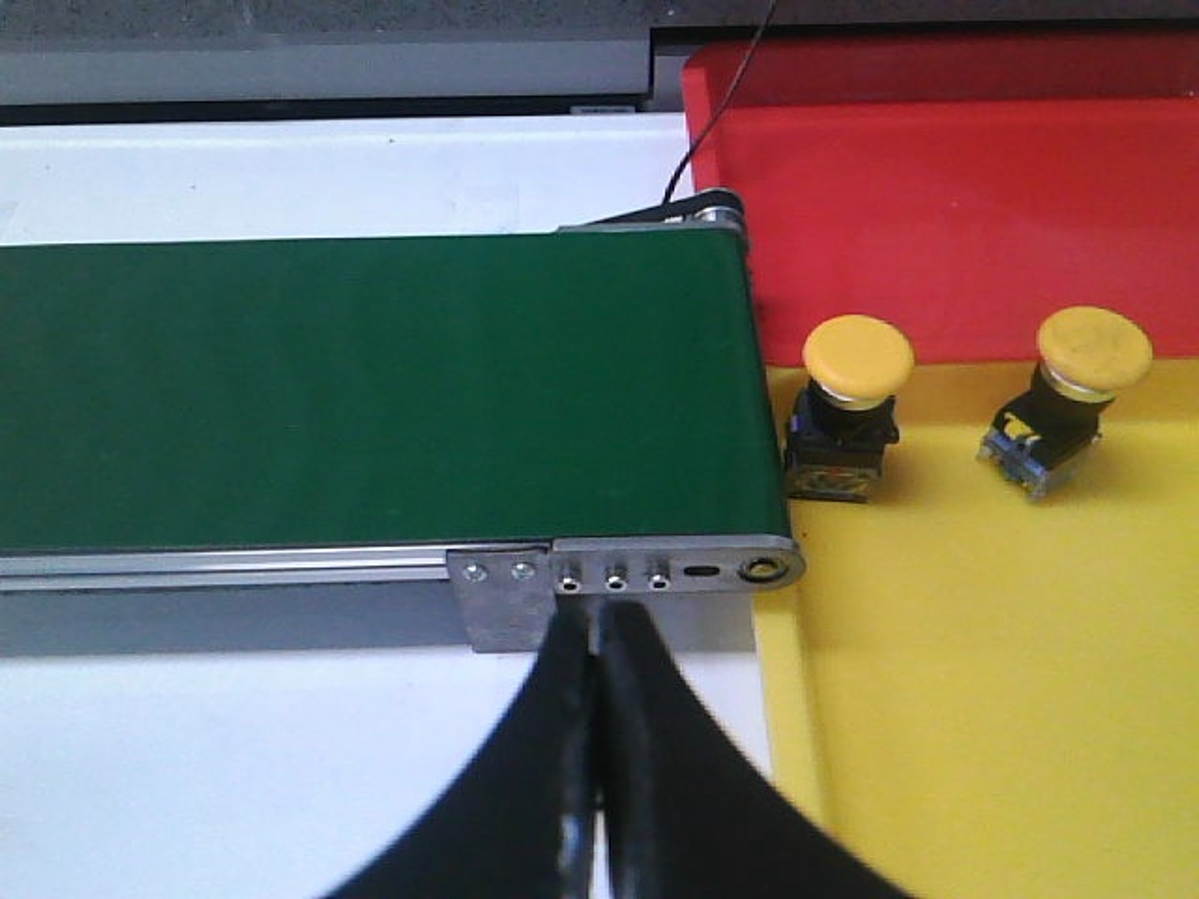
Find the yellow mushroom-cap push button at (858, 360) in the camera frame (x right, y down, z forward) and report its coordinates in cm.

[9.3, -2.4, 32.4]

